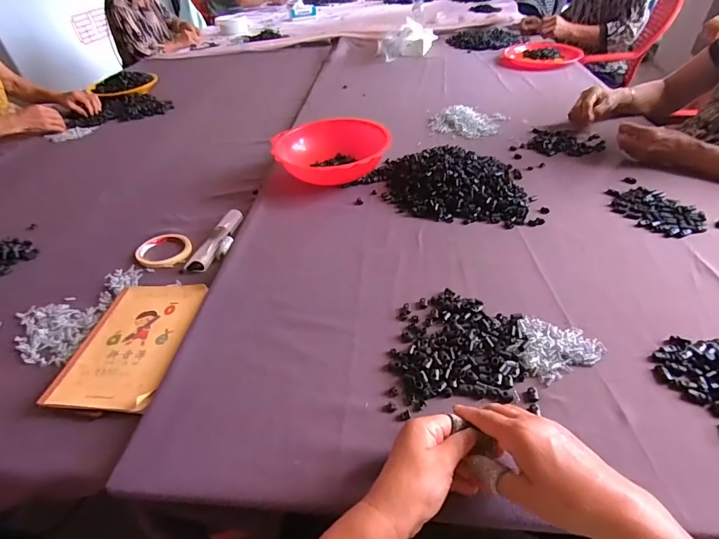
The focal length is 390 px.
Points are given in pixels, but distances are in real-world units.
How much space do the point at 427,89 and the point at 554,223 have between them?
80.1cm

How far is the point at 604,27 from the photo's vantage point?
5.057ft

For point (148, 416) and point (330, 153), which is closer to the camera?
point (148, 416)

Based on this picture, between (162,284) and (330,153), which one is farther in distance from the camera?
(330,153)

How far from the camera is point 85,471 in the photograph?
44.0 centimetres

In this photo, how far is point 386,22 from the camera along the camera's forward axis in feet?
6.97

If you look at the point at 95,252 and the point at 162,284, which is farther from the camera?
the point at 95,252

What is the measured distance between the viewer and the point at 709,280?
0.58 metres

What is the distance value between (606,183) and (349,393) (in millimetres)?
680

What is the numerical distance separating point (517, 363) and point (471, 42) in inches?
64.48

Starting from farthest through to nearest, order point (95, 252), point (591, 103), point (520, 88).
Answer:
point (520, 88) → point (591, 103) → point (95, 252)

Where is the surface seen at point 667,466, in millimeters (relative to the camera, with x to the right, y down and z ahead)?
(304, 195, 385)

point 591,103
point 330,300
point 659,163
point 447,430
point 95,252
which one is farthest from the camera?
point 591,103

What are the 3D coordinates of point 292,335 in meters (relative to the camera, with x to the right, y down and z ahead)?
(-0.093, 0.091, 0.539)

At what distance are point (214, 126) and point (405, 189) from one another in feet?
2.42

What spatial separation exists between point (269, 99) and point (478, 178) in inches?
34.10

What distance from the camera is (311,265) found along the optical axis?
63.6 centimetres

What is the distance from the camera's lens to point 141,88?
1.51 m

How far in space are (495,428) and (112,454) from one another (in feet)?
1.40

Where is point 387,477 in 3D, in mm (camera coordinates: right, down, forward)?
(24, 173, 323)

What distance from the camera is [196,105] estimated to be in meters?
1.35

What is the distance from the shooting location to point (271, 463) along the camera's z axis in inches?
16.13

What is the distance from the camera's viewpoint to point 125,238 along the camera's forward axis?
2.501 feet
